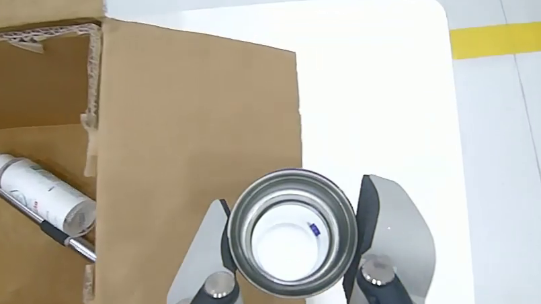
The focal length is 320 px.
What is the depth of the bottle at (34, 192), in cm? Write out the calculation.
Actual size ≈ 3.8 cm
Endpoints: (26, 206), (48, 172)
Size in the image = √((48 - 26)² + (206 - 172)²) = 40 px
Depth = focal length × actual size / size in the image = 320 × 3.8 / 40 = 30.4 cm
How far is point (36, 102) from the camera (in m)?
0.284
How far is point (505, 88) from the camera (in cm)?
98.0
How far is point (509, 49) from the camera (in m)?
1.005
